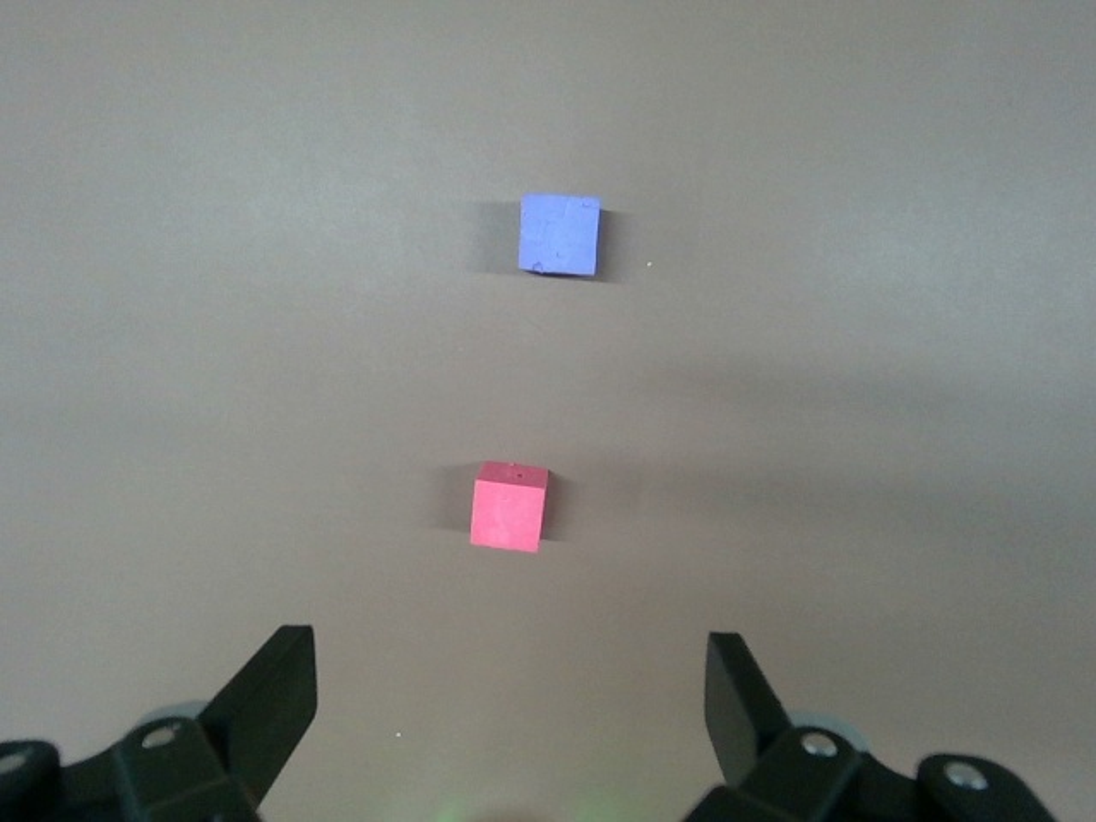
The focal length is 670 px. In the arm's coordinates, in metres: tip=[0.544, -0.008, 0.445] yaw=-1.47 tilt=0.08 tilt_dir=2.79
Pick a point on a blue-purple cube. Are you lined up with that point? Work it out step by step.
Blue-purple cube: at (557, 244)
Going straight down, the gripper lands at: (558, 409)
Gap right in the image ≈ 0.003 m
Gap up in the image ≈ 0.141 m
Image right, in the arm's axes = (cos(yaw), sin(yaw)) = (cos(-1.47), sin(-1.47)) = (0.101, -0.995)
Image up, in the arm's axes = (-sin(yaw), cos(yaw)) = (0.995, 0.101)
Move = gap right × image right + gap up × image up = 0.003 × (0.101, -0.995) + 0.141 × (0.995, 0.101) = (0.141, 0.011) m
Target = tip + move = (0.544, -0.008) + (0.141, 0.011) = (0.685, 0.003) m
Distance to move = √(0.141² + 0.011²) = 0.141 m
Lined up (within 0.02 m)? 0.141 ≥ 0.02, so no
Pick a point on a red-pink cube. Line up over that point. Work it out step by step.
Red-pink cube: at (507, 500)
Going straight down, the gripper lands at: (558, 409)
Gap right in the image ≈ -0.043 m
Gap up in the image ≈ -0.070 m
Image right, in the arm's axes = (cos(yaw), sin(yaw)) = (cos(-1.47), sin(-1.47)) = (0.101, -0.995)
Image up, in the arm's axes = (-sin(yaw), cos(yaw)) = (0.995, 0.101)
Move = gap right × image right + gap up × image up = -0.043 × (0.101, -0.995) + (-0.070) × (0.995, 0.101) = (-0.074, 0.036) m
Target = tip + move = (0.544, -0.008) + (-0.074, 0.036) = (0.470, 0.028) m
Distance to move = √((-0.074)² + 0.036²) = 0.082 m
Already lined up (within 0.02 m)? 0.082 ≥ 0.02, so no
